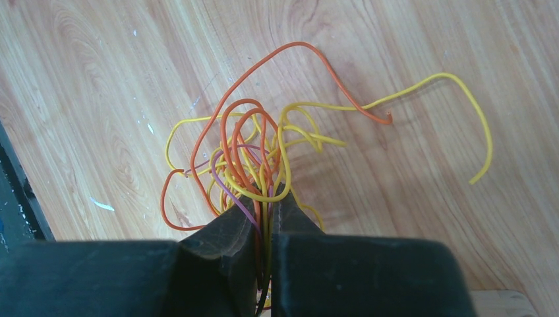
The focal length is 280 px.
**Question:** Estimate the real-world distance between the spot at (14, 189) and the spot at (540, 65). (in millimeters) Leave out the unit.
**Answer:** 480

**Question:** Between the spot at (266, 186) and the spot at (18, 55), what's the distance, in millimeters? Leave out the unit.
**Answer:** 310

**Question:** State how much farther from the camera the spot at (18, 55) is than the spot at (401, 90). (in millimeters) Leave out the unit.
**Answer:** 134

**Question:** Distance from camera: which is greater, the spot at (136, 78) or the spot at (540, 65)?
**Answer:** spot at (136, 78)

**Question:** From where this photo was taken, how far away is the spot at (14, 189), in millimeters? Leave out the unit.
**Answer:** 333

